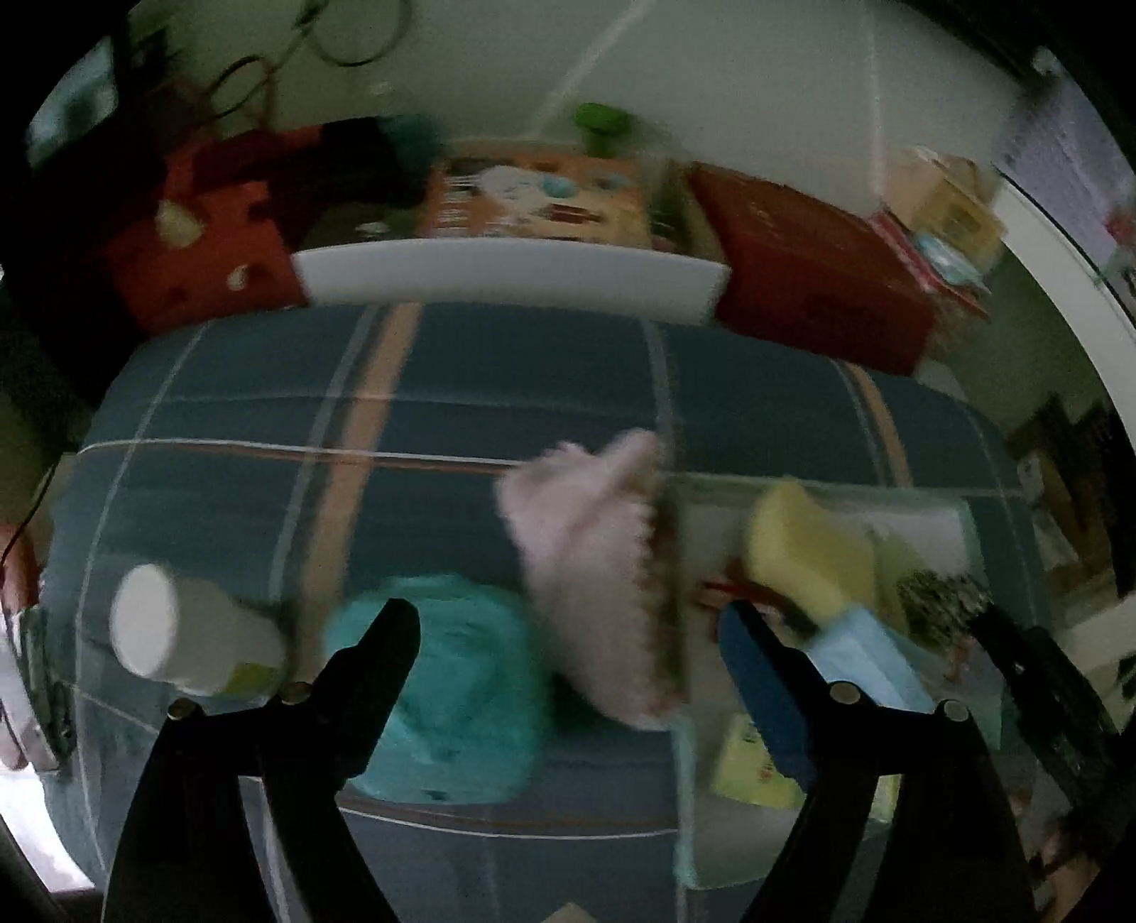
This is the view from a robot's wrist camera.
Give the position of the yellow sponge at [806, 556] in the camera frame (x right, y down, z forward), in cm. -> (12.2, 3.5, 19.7)
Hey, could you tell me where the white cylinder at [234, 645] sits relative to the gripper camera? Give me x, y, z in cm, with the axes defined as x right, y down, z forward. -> (-15.5, 7.4, 15.1)
